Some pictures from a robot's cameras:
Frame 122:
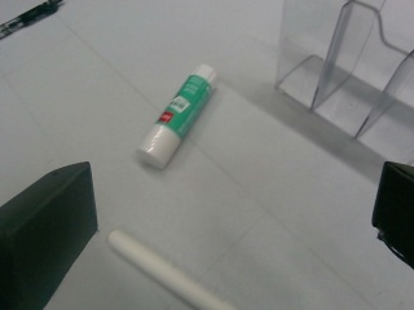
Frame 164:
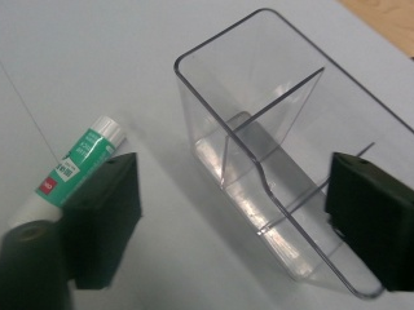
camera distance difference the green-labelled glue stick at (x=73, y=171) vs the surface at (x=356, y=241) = 10.7 cm
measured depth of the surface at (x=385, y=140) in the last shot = 22.4 cm
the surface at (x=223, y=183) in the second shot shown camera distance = 21.2 cm
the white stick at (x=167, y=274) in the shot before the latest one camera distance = 17.9 cm
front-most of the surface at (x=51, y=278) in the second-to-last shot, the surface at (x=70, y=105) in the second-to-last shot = the surface at (x=51, y=278) in the second-to-last shot
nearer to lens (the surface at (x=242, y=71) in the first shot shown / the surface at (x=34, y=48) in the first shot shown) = the surface at (x=242, y=71) in the first shot shown
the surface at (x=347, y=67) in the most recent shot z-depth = 25.0 cm
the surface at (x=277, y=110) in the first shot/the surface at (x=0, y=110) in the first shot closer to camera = the surface at (x=277, y=110) in the first shot
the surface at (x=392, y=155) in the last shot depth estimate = 21.9 cm
